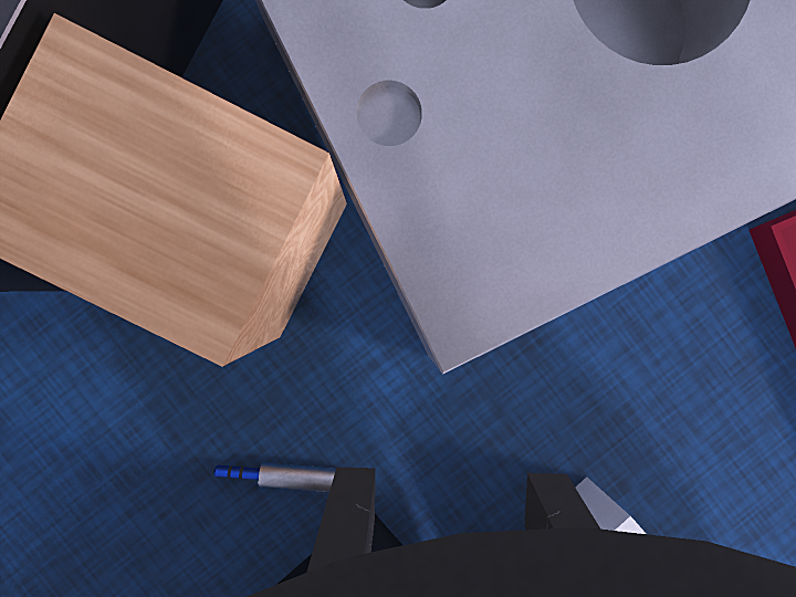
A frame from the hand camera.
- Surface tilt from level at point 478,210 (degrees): 0
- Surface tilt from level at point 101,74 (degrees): 0
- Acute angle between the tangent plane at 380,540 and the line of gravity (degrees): 0
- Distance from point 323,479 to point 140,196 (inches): 4.0
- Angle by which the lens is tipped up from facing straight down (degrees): 2
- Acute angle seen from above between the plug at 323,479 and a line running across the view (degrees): 5
